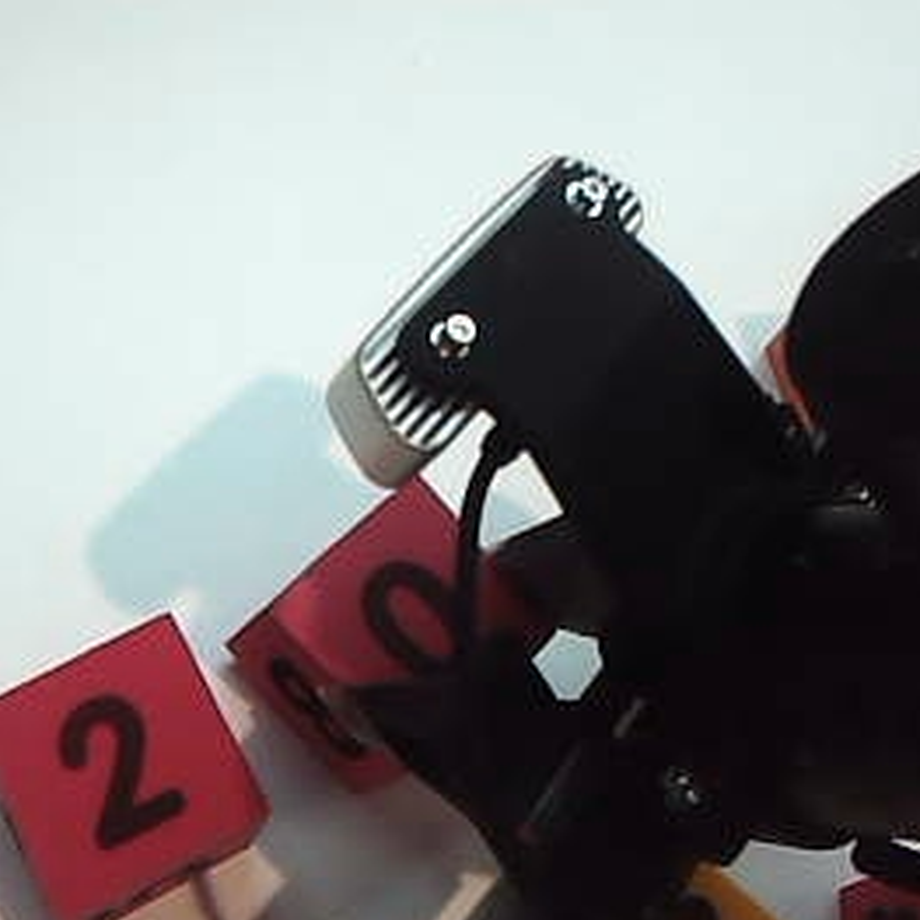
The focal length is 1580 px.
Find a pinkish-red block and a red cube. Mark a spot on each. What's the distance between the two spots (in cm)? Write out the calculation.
Pinkish-red block: pixel (362, 617), depth ≈ 36.7 cm
Red cube: pixel (113, 764), depth ≈ 34.7 cm
Gap in the image plane ≈ 6.2 cm
Depth gap = 36.7 − 34.7 = 2.0 cm
Straight-line distance = √(gap in the image plane² + depth gap²) = √(6.2² + 2.0²) = 6.5 cm
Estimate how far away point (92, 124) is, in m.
0.48
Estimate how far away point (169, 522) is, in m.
0.43
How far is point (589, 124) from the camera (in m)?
0.51
